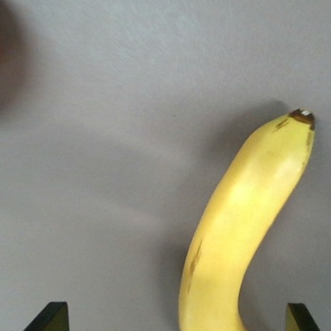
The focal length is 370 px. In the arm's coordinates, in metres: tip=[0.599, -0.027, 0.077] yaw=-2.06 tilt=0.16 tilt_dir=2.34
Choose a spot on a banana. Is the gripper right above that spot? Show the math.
Banana: at (237, 256)
Where the gripper would land: (186, 270)
Error right in the picture ~ 0.028 m
Error up in the picture ~ 0.011 m
Picture right, in the arm's axes = (cos(yaw), sin(yaw)) = (cos(-2.06), sin(-2.06)) = (-0.470, -0.883)
Picture up, in the arm's axes = (-sin(yaw), cos(yaw)) = (0.883, -0.470)
Move = error right * picture right + error up * picture up = 0.028 * (-0.470, -0.883) + 0.011 * (0.883, -0.470) = (-0.003, -0.030) m
Goal = tip + move = (0.599, -0.027) + (-0.003, -0.030) = (0.596, -0.057) m
Distance to move = sqrt((-0.003)**2 + (-0.030)**2) = 0.030 m
Lined up (within 0.02 m)? 0.030 >= 0.02, so no
